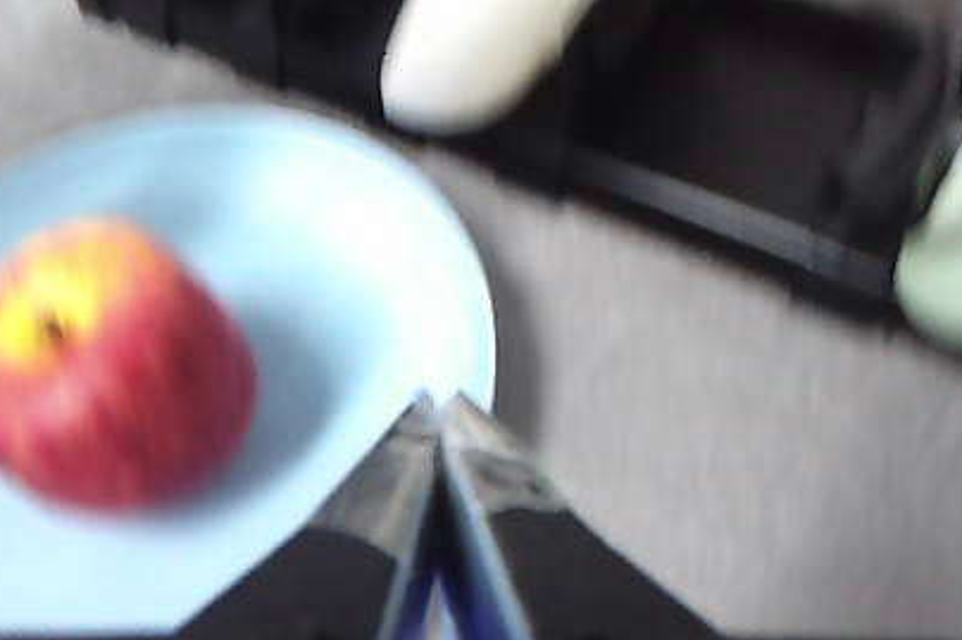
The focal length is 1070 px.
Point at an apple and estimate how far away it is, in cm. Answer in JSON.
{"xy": [96, 372], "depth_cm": 24.1}
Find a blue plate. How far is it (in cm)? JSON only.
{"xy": [329, 246], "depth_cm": 34.1}
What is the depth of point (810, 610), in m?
0.261
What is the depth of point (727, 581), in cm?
26.8
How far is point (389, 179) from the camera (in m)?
0.335
